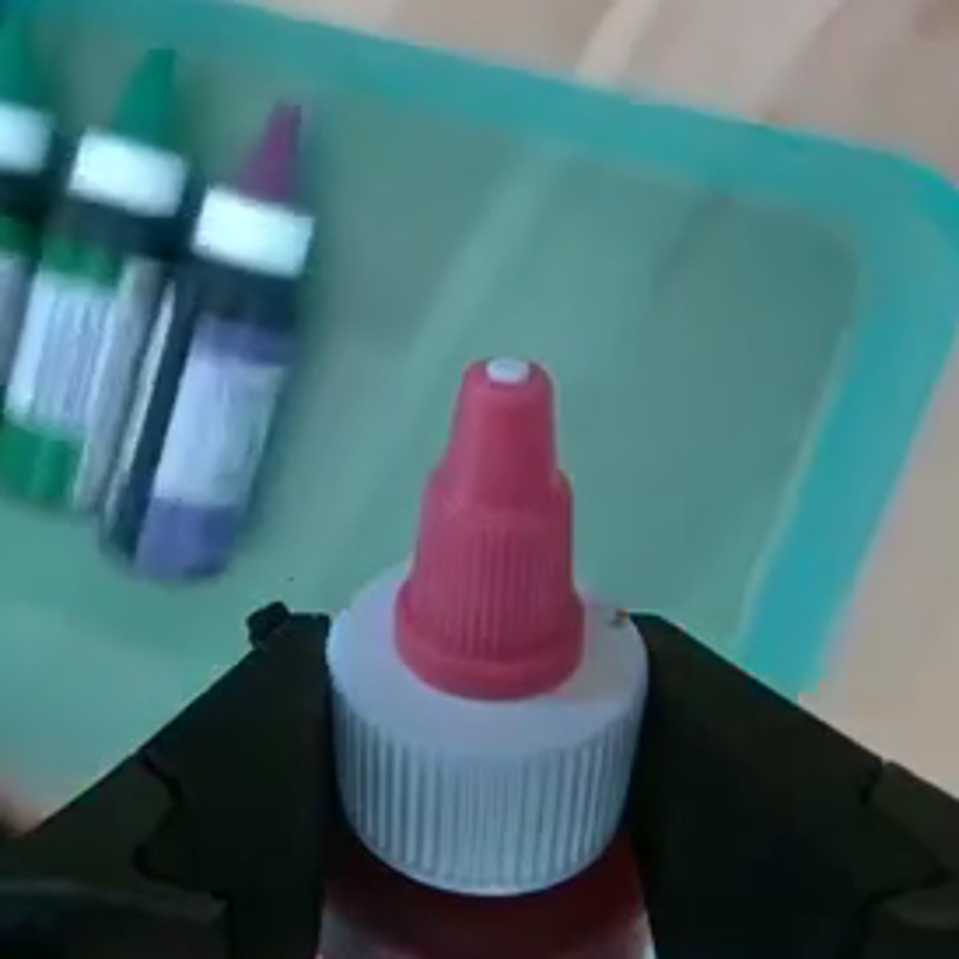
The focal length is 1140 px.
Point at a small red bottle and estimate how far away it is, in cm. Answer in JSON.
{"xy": [484, 579], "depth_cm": 8.4}
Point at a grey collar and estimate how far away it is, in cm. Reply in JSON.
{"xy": [484, 743], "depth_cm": 8.3}
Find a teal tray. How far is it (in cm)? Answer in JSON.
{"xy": [701, 281], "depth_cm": 27.3}
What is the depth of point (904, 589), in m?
0.272
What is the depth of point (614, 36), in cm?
27.0
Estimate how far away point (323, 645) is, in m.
0.097
